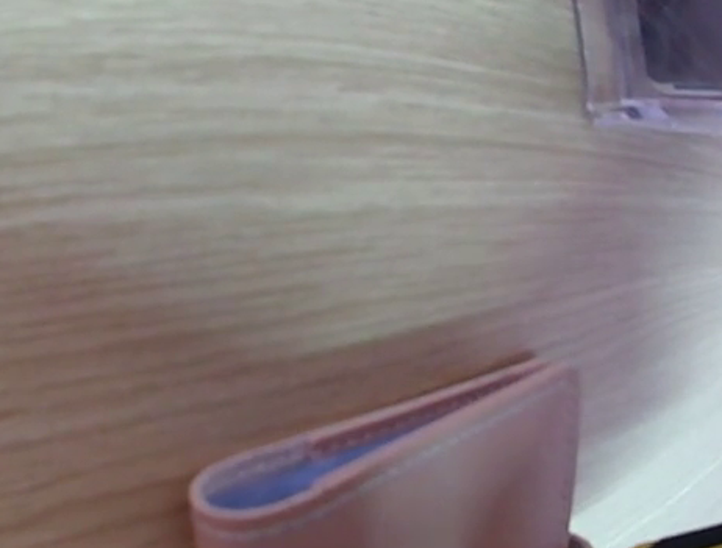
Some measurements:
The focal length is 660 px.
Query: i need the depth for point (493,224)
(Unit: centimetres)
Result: 11.4 cm
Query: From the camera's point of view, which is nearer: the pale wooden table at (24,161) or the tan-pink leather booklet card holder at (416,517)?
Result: the pale wooden table
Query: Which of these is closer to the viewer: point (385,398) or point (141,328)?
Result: point (141,328)
